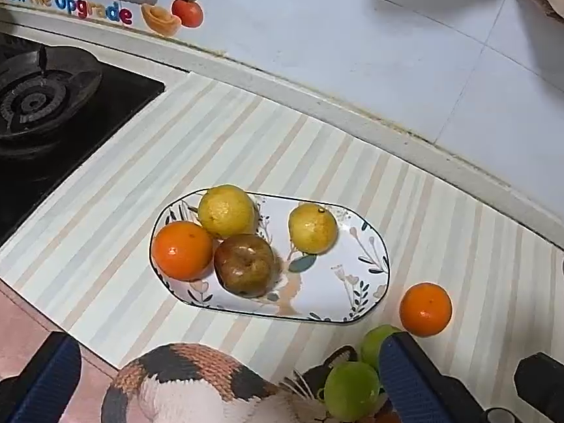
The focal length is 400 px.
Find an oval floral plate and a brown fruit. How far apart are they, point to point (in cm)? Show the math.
Oval floral plate: at (335, 286), depth ≈ 45.1 cm
Brown fruit: at (244, 260), depth ≈ 40.0 cm
Difference in the image plane ≈ 11.4 cm
Depth difference = 45.1 - 40.0 = 5.1 cm
Total distance = √(difference in the image plane² + depth difference²) = √(11.4² + 5.1²) = 12.5 cm
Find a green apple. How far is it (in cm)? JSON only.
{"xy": [353, 386], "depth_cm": 34.5}
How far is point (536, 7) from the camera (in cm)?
31.8
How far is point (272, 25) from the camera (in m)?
0.551
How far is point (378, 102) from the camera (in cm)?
55.6
